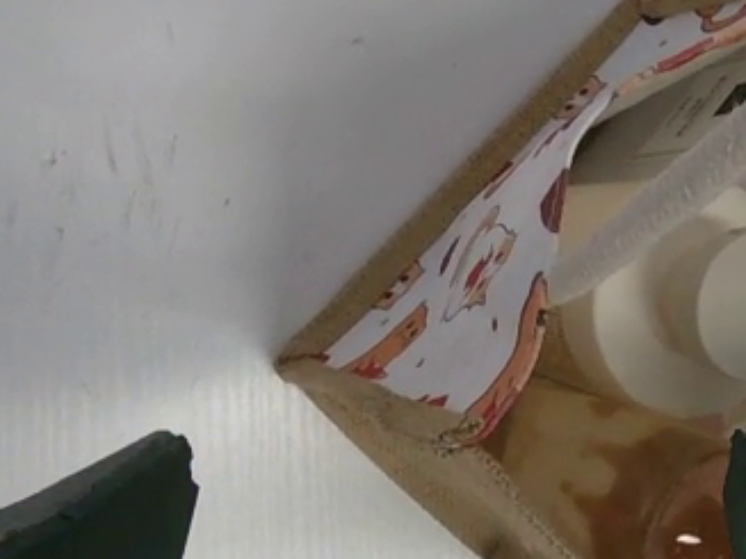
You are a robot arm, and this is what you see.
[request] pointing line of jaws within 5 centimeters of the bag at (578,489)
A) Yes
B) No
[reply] B
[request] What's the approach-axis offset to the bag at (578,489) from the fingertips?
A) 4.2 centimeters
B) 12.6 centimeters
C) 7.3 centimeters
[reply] A
